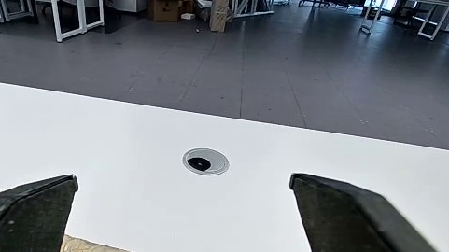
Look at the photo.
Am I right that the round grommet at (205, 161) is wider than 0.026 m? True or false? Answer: True.
